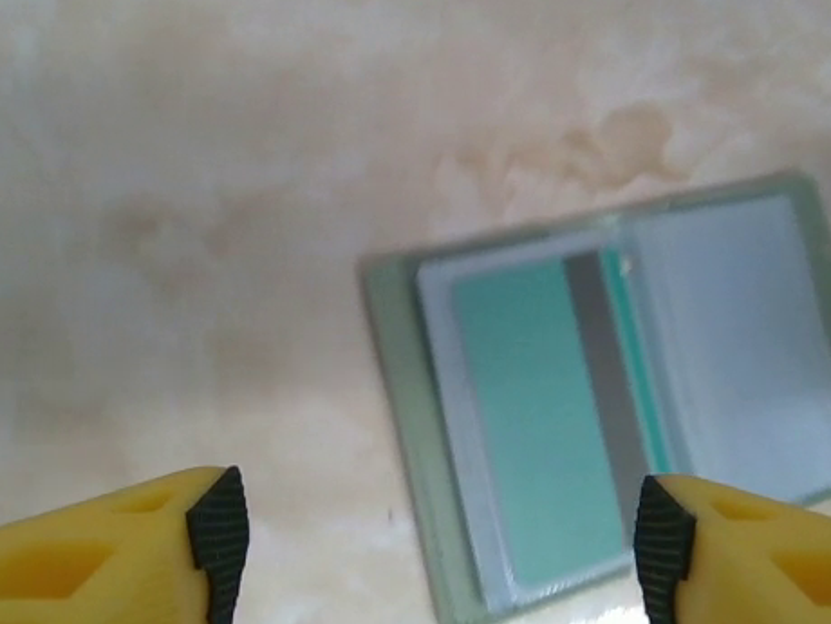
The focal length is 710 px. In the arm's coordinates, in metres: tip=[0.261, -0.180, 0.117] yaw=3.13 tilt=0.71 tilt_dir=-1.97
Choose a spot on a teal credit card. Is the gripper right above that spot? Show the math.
Teal credit card: pixel (539, 422)
Spot straight below the gripper: (321, 443)
Gap right in the picture ≈ 0.058 m
Gap up in the picture ≈ 0.006 m
Picture right, in the arm's axes = (cos(yaw), sin(yaw)) = (cos(3.13), sin(3.13)) = (-1.000, 0.012)
Picture up, in the arm's axes = (-sin(yaw), cos(yaw)) = (-0.012, -1.000)
Move = gap right · picture right + gap up · picture up = 0.058 · (-1.000, 0.012) + 0.006 · (-0.012, -1.000) = (-0.058, -0.005) m
Goal = tip + move = (0.261, -0.180) + (-0.058, -0.005) = (0.203, -0.185) m
Length of the move = √((-0.058)² + (-0.005)²) = 0.058 m
Lined up (within 0.02 m)? 0.058 ≥ 0.02, so no
